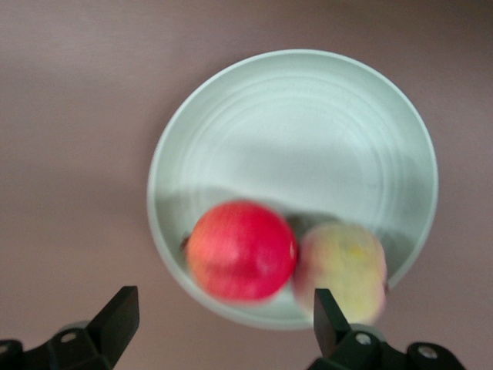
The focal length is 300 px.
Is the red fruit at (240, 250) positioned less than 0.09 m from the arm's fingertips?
yes

